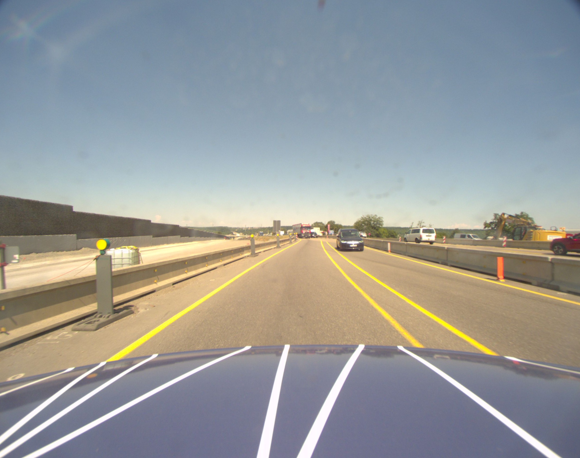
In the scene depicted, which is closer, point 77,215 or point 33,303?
point 33,303

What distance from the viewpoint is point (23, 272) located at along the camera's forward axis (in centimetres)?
1147

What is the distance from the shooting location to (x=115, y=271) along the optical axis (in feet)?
27.6

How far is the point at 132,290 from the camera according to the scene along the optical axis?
17.1 feet

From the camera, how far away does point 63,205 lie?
21545 mm

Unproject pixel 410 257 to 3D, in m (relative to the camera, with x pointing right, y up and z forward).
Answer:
(7.17, -1.72, 13.09)

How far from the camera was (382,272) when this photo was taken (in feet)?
29.2

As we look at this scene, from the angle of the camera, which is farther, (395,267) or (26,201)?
(26,201)

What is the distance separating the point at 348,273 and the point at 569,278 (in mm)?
5457

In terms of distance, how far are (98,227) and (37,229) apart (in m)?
8.29

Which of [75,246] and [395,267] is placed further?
[75,246]

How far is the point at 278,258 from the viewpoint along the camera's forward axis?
13939 millimetres

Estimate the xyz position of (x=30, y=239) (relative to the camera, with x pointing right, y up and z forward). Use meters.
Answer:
(-21.35, -0.85, 17.87)

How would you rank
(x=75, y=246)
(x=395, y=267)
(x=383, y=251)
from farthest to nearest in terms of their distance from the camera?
(x=75, y=246), (x=383, y=251), (x=395, y=267)

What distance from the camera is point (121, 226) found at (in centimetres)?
3199

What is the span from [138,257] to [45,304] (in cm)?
664

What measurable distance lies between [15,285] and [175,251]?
1663 cm

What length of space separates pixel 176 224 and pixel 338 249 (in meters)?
52.2

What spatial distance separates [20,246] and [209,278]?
795 inches

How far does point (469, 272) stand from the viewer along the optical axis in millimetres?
8316

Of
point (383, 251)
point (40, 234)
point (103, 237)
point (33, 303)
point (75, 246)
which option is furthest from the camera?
point (103, 237)

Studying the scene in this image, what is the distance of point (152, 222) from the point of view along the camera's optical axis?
43.0 metres

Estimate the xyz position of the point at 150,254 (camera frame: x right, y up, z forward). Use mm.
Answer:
(-13481, -2520, 21115)
